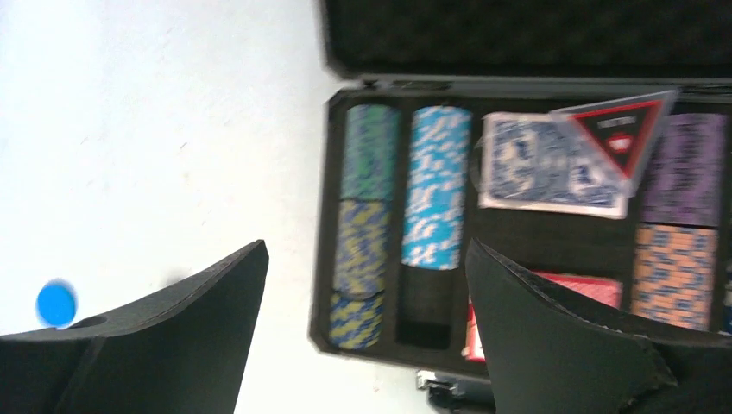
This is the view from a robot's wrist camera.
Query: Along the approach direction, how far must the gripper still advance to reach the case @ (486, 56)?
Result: 16.9 cm
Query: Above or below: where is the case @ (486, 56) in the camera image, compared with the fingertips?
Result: above
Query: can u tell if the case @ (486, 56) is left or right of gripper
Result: right
